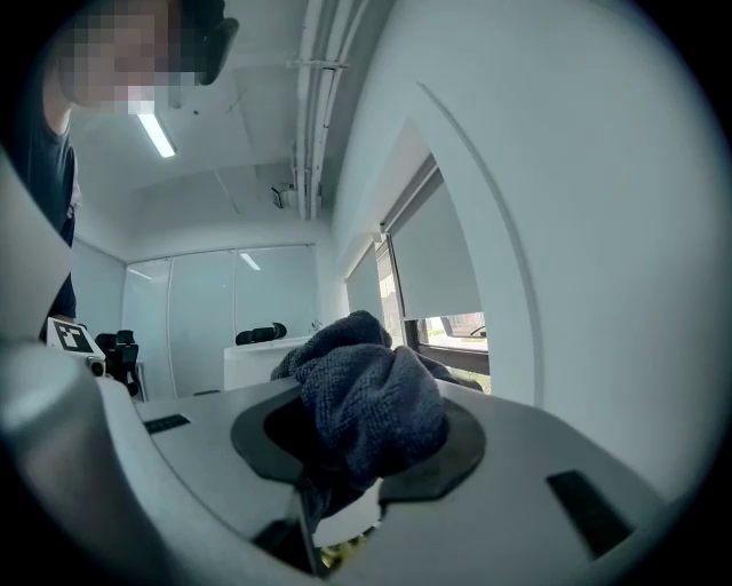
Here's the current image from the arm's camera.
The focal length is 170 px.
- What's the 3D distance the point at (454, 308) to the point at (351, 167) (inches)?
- roughly 50.2 inches
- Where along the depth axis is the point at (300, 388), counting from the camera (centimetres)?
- It's 6.7 centimetres away.
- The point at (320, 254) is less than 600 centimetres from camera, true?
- yes
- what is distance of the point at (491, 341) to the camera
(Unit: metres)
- Estimated at 0.293 metres.
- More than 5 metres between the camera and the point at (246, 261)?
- no
